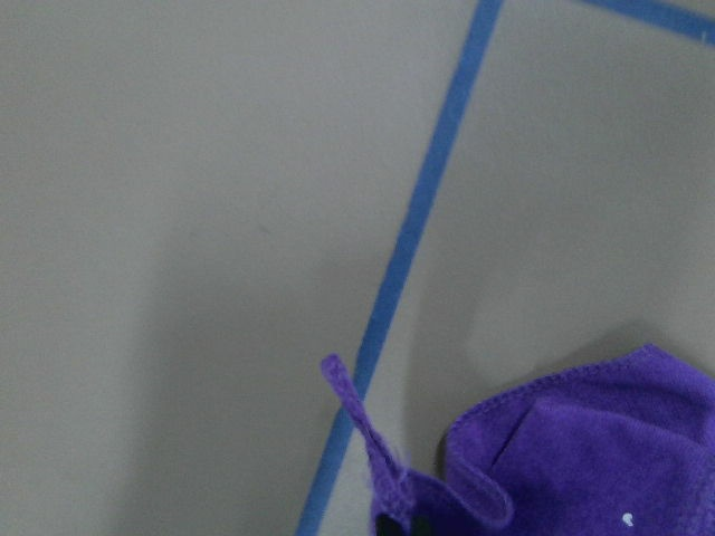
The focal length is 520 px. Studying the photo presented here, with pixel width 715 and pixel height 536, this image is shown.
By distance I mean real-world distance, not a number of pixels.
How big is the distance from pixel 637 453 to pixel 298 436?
0.471 feet

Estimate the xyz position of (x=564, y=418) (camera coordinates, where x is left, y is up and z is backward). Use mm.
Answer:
(-86, -64, -216)

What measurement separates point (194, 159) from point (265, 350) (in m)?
0.092

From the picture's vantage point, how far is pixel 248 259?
23.3cm

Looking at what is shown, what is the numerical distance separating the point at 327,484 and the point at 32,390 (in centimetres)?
14.7

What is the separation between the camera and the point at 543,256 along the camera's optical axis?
22.2cm

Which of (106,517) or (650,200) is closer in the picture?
(650,200)

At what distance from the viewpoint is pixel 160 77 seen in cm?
23.0

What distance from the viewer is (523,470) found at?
0.726ft

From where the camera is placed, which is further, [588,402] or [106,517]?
[106,517]

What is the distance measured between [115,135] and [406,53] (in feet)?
0.442

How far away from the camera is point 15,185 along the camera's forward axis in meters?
0.240

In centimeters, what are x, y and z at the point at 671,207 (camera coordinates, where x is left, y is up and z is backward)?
(-13.2, 2.5, -21.7)

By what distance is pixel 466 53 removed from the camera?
0.218m

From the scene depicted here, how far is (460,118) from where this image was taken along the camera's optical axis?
221 mm

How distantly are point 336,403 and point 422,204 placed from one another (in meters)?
0.097

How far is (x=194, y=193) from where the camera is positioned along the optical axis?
0.763ft

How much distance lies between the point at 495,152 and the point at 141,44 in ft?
0.536

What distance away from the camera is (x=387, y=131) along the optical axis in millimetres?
224

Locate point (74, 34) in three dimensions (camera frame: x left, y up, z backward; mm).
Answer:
(128, 105, -232)
